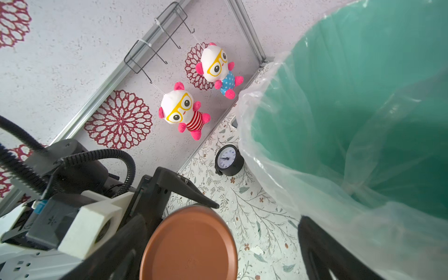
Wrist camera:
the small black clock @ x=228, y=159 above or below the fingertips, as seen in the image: above
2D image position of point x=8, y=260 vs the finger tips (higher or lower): lower
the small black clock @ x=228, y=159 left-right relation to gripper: right
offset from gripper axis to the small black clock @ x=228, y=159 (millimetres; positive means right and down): 17, 188
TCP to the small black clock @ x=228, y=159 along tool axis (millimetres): 343
